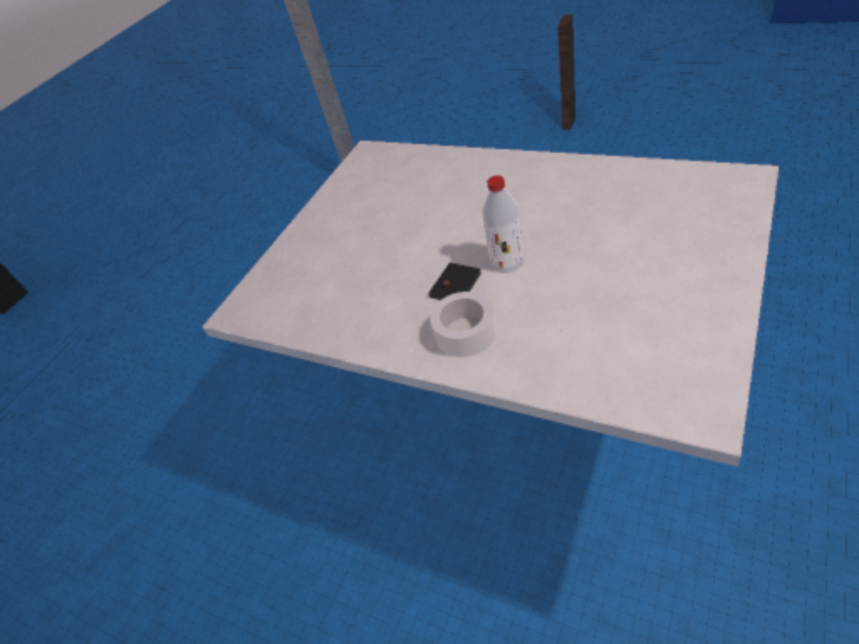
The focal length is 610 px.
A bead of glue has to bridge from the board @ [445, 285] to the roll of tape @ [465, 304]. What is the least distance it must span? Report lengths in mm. 16 mm.
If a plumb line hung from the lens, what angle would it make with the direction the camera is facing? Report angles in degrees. 44°.
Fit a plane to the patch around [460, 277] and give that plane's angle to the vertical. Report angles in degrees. 89°.
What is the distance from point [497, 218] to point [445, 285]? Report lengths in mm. 158 mm.
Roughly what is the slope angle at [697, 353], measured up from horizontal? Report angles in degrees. 0°.
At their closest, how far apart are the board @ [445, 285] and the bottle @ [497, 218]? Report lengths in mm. 25 mm.
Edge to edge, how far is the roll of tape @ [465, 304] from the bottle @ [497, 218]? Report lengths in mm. 105 mm.
